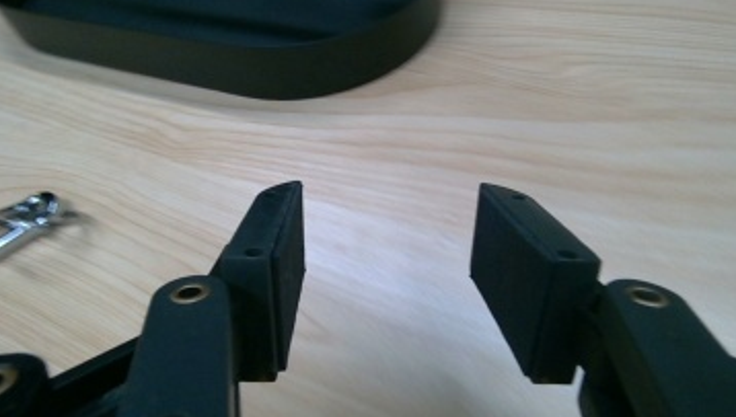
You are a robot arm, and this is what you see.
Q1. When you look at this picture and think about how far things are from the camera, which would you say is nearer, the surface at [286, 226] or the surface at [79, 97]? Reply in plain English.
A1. That's the surface at [286, 226].

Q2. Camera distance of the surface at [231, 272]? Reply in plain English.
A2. 7.3 cm from the camera.

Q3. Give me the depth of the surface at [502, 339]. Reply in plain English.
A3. About 13.8 cm.

